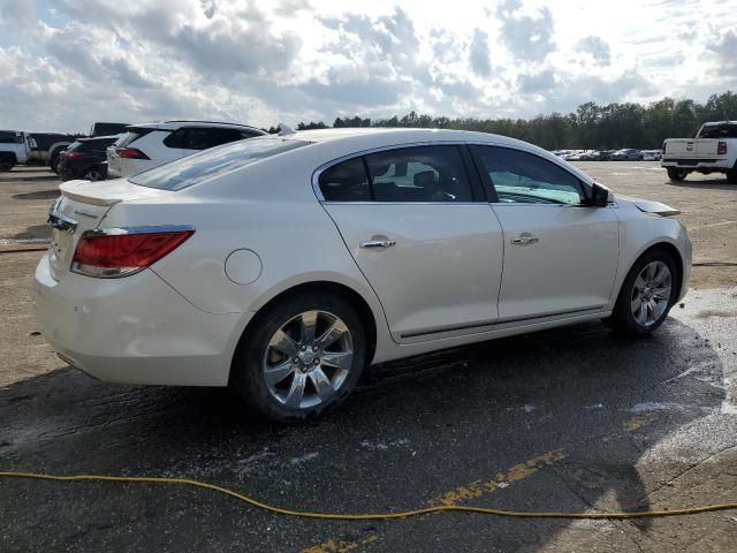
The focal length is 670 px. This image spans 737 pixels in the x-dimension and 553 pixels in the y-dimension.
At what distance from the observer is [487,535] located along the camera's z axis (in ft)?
9.02

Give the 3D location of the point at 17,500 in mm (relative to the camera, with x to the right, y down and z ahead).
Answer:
(-1524, 973, 2918)

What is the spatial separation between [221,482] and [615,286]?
3.34m

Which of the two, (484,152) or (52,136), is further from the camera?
(52,136)

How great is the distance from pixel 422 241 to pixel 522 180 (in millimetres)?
1112

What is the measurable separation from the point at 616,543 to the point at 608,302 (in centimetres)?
266

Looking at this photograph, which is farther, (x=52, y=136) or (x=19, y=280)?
(x=52, y=136)

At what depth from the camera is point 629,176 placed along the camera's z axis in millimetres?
26984

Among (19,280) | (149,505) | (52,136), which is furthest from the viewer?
(52,136)

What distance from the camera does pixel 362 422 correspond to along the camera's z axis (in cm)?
378

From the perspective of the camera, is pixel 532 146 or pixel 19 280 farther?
pixel 19 280

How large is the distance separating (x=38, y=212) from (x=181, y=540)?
43.1 ft

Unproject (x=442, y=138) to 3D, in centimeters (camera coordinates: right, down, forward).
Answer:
(48, -89, 432)

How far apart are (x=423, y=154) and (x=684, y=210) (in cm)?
1191

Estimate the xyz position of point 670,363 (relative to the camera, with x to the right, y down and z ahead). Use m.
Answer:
(2.20, 0.63, 4.89)

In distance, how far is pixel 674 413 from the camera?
13.1 feet

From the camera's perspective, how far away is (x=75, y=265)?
10.8ft

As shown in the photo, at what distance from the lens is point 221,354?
332 cm

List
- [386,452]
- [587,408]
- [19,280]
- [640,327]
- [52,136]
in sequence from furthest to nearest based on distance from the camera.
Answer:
[52,136] → [19,280] → [640,327] → [587,408] → [386,452]

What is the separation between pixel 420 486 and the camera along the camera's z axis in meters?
3.10

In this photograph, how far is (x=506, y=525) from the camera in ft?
9.27

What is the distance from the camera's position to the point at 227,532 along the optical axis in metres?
2.71

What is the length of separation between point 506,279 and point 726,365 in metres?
1.89
